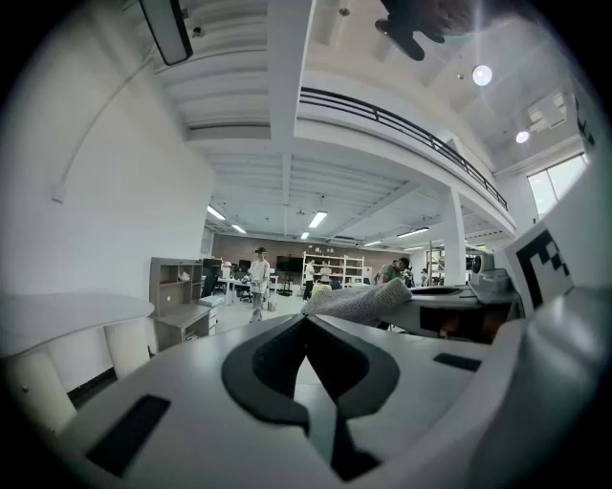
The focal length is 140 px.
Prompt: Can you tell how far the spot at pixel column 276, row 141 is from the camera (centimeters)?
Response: 134.2 cm

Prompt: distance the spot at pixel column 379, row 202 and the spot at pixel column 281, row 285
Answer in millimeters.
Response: 4158 mm

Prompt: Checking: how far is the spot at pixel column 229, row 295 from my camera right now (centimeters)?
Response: 407.6 cm

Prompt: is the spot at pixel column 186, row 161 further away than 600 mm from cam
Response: Yes

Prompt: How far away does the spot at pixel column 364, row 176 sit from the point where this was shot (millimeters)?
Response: 2130 mm

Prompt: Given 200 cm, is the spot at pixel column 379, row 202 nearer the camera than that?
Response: No

